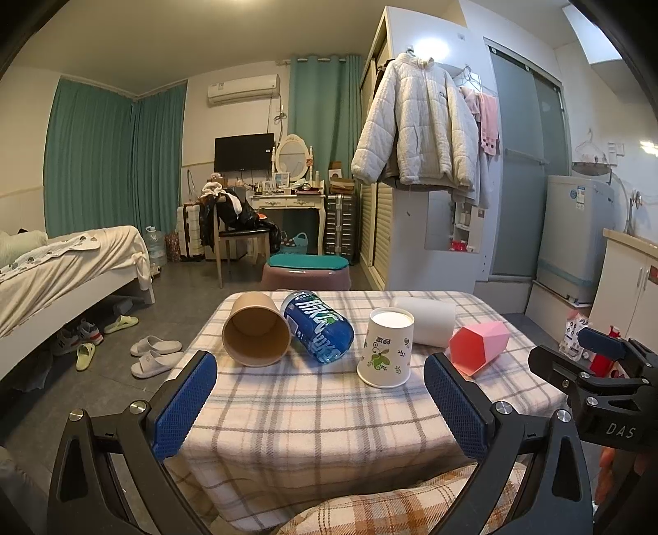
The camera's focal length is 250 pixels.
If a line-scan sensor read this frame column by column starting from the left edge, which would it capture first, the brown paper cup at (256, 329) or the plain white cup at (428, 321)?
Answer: the brown paper cup
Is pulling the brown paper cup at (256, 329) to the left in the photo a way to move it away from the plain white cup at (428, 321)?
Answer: yes
